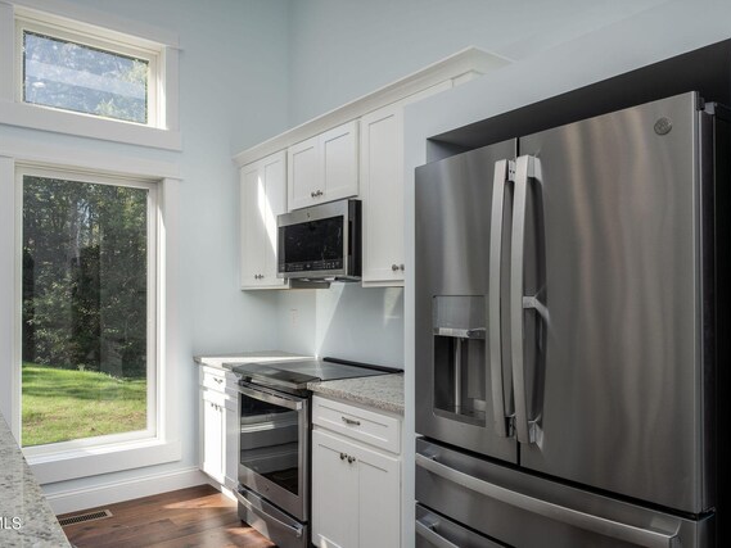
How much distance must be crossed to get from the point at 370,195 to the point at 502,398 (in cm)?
151

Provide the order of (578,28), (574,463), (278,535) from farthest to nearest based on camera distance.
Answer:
(278,535), (578,28), (574,463)

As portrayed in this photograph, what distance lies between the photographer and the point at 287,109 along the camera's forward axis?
4.40m

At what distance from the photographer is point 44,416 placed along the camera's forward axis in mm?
3504

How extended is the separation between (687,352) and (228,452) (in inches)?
112

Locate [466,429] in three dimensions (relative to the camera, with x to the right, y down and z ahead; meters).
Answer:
(0.30, 0.45, 1.69)

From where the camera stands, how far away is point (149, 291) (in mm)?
3903

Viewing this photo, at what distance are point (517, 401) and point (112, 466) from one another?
301 cm

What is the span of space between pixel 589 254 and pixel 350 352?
93.9 inches

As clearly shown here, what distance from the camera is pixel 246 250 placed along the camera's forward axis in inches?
159

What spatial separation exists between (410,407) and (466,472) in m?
0.35

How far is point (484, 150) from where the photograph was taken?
63.8 inches

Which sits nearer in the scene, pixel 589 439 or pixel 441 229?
pixel 589 439

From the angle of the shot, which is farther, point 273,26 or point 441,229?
point 273,26

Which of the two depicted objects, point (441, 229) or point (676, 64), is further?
point (441, 229)

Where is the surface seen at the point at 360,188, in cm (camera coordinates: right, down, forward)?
(-3, -43, 288)

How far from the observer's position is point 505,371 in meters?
1.50

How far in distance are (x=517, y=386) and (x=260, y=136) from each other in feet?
10.8

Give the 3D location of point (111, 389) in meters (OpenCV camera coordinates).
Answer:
(-1.64, 0.75, 3.74)

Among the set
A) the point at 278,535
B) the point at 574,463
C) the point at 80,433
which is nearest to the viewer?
the point at 574,463

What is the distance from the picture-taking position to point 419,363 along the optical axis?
1.90m

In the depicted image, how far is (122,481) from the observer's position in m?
3.63

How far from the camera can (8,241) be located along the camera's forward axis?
3296 mm
